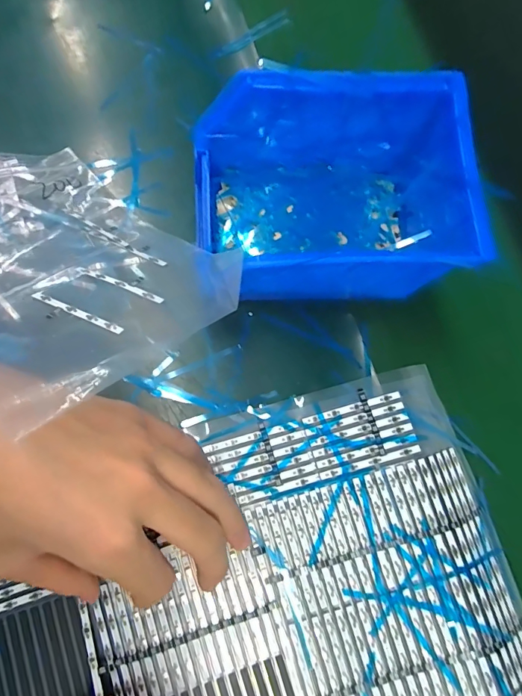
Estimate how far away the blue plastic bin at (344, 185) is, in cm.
24.3
